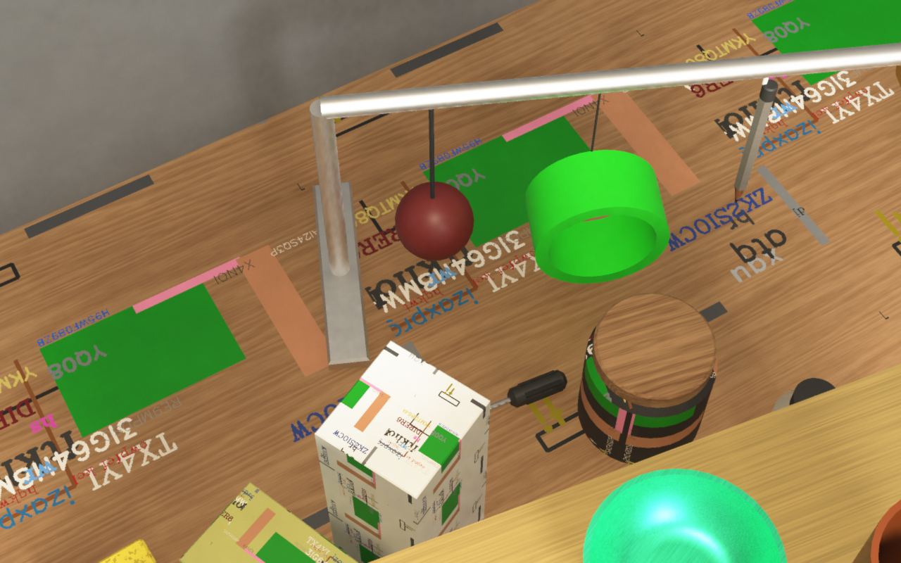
Is the box seen at (x=402, y=457) more remote from the camera than the ball seen at (x=434, y=221)? Answer in JSON.
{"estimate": false}
I'd like the distance from the camera to the surface at (x=427, y=245). Give it in meters. A rough figure will do. Answer in JSON.
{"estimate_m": 1.00}
Range to the surface at (x=511, y=539)? Give it in meters. A rough figure will do. Answer in JSON.
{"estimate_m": 0.69}
Camera-to-screwdriver seen at (x=534, y=389) range? Give it in meters. A rough figure will do. Answer in JSON.
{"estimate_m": 1.00}
Please compute the straight-line distance between the box seen at (x=402, y=457) and the screwdriver seen at (x=534, y=389). Give it in meters. A rough figure will do. Answer in JSON.
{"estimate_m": 0.23}
Compute the depth of the pencil seen at (x=754, y=136) in camera coordinates. Give it in meters. A rough figure will do. Answer in JSON.
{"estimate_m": 0.97}
